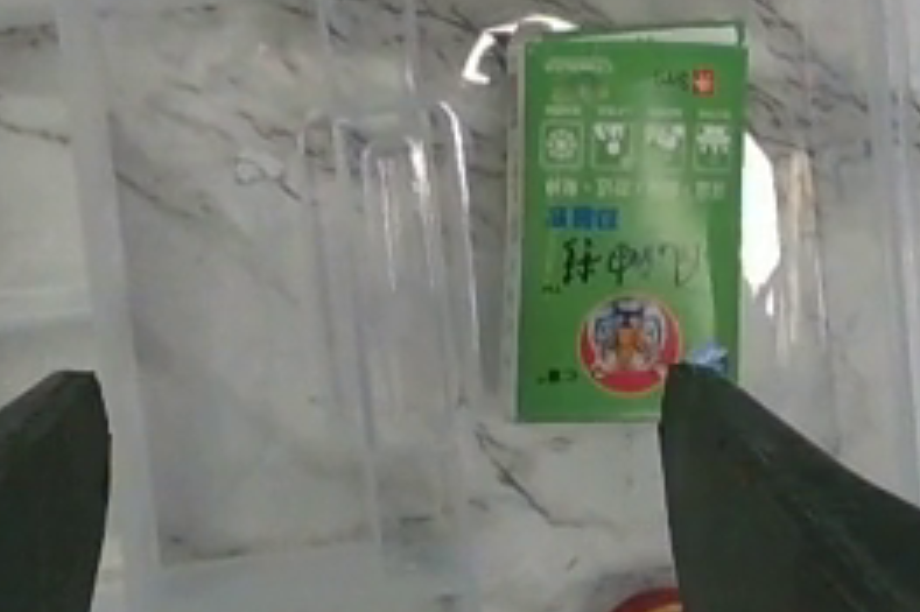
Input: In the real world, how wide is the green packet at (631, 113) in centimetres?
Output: 3.3
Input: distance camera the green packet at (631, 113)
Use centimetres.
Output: 20.0
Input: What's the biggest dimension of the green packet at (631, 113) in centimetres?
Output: 5.6
